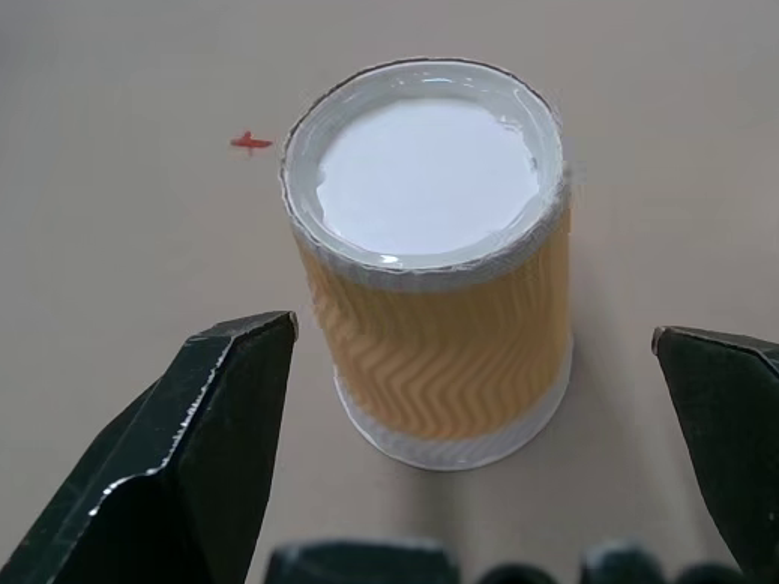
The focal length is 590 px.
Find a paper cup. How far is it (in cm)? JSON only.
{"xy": [428, 188], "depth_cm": 11.1}
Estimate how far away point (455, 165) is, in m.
0.113
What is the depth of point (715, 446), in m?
0.085
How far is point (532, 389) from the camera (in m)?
0.145
